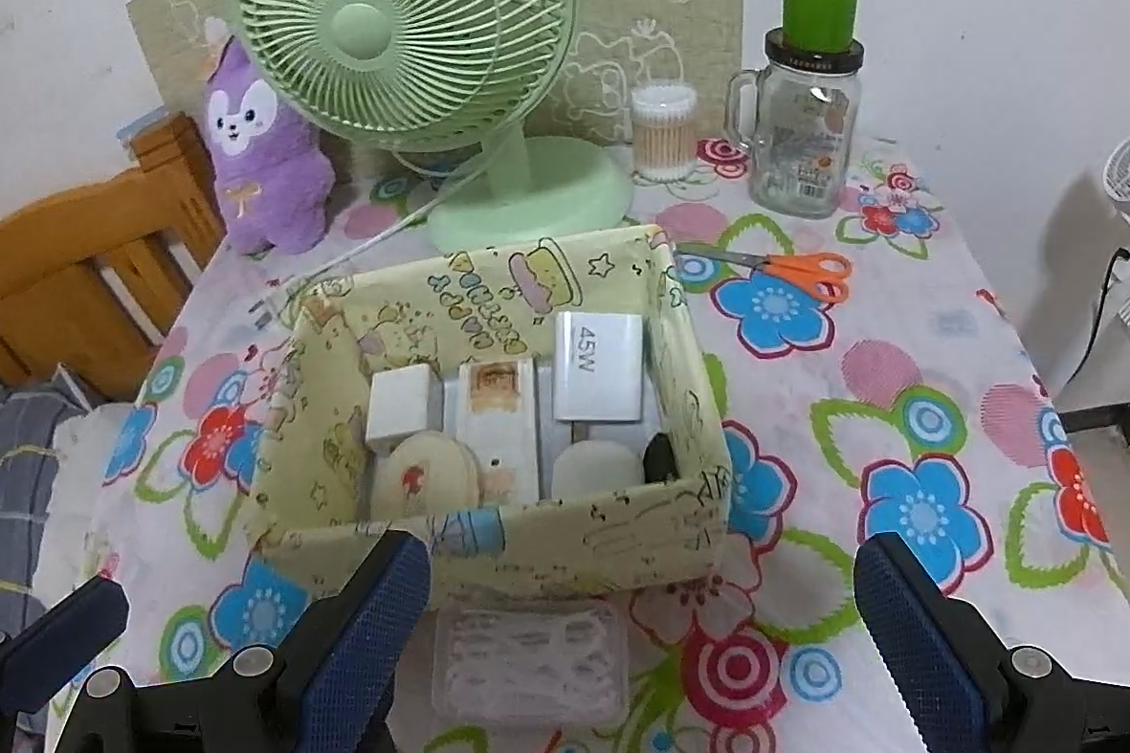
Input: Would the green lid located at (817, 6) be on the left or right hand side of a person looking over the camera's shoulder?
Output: right
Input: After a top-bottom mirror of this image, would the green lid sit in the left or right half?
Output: right
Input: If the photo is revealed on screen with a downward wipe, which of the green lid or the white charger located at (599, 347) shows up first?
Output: the green lid
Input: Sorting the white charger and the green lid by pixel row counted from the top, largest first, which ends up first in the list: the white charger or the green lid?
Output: the white charger
